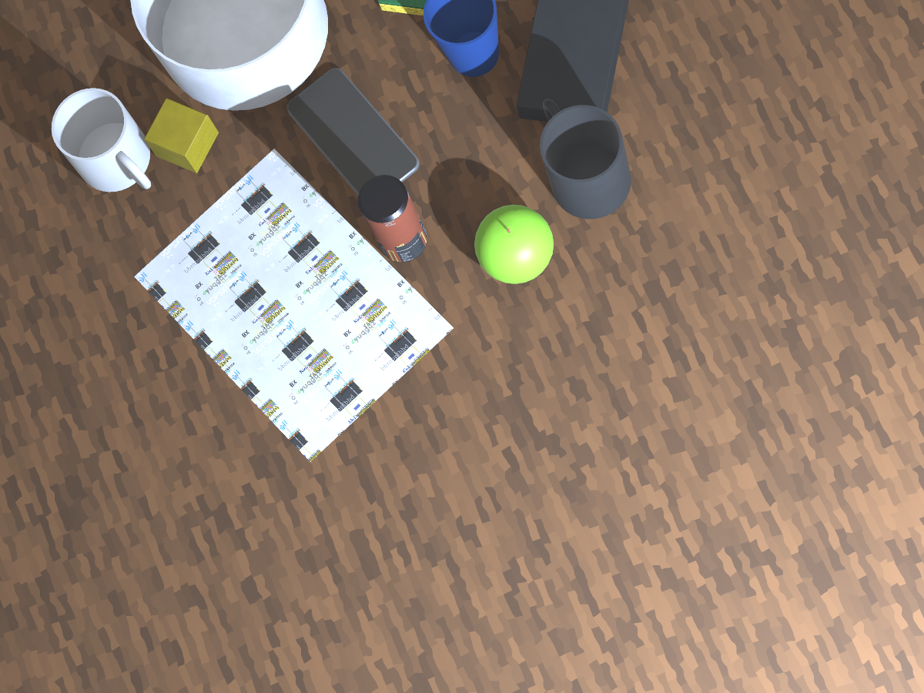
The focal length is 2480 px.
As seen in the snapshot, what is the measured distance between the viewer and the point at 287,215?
2.725 meters

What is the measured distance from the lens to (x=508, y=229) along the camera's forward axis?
8.495 ft

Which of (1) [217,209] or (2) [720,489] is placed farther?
(1) [217,209]

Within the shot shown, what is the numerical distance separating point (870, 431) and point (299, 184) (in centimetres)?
67.9

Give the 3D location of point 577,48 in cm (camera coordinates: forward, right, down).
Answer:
(269.5, 12.5, -32.3)

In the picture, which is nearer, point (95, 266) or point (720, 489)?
point (720, 489)

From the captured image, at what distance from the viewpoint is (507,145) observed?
8.896 feet

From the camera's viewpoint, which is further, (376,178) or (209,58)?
(209,58)

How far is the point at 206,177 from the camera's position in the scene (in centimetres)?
275.3

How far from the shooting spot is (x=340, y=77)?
275.6cm

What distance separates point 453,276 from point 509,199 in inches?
4.12

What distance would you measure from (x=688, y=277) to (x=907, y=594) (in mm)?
408

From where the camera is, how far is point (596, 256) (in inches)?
104.70

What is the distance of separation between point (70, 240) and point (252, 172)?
0.217 metres

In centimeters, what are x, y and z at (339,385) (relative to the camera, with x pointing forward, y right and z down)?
(265.8, -13.1, 4.2)

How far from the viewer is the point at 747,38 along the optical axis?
2.708 metres

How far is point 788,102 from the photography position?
8.789ft
